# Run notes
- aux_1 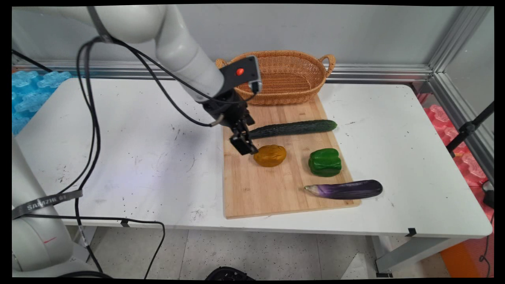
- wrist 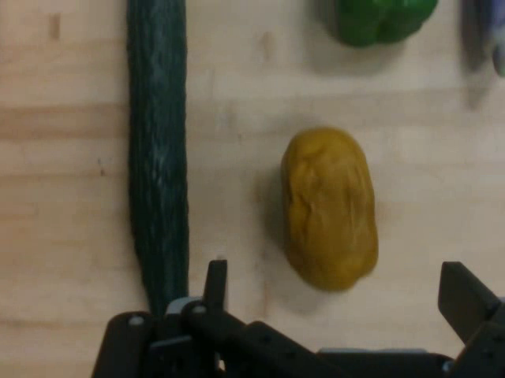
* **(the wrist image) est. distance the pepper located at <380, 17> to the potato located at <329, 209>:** 118 mm
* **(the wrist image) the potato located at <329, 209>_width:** 48 mm
